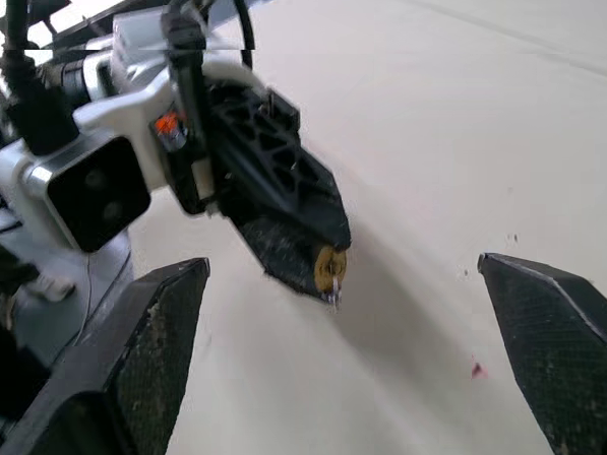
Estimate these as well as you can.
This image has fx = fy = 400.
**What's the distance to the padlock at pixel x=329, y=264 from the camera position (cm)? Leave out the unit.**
12.9

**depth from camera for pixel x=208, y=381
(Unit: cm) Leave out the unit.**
23.2

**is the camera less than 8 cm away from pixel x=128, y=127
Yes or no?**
no

